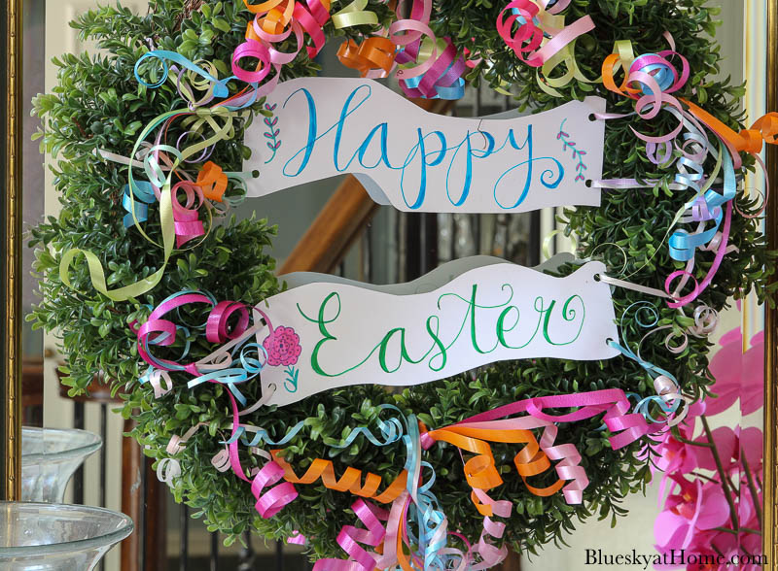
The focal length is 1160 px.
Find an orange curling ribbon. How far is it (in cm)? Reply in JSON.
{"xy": [486, 462], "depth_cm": 89.5}
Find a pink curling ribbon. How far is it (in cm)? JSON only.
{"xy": [584, 412], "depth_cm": 91.6}
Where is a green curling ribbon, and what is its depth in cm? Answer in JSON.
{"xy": [164, 200], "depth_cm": 85.6}
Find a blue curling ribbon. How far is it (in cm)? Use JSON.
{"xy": [197, 70], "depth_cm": 85.4}
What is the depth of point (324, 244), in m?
0.98
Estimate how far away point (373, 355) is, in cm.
92.1
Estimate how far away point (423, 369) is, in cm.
92.4
